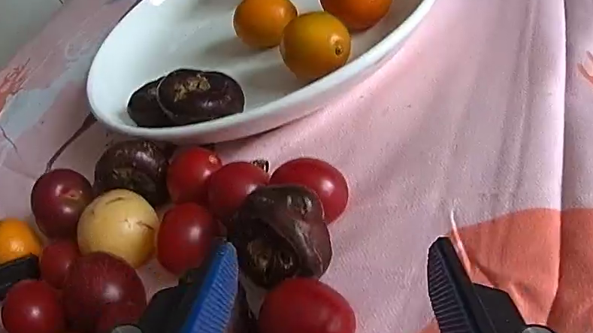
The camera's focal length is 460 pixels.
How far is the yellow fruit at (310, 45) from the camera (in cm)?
24.0
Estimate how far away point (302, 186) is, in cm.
16.9
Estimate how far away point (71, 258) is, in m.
0.19
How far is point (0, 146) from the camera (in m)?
0.35
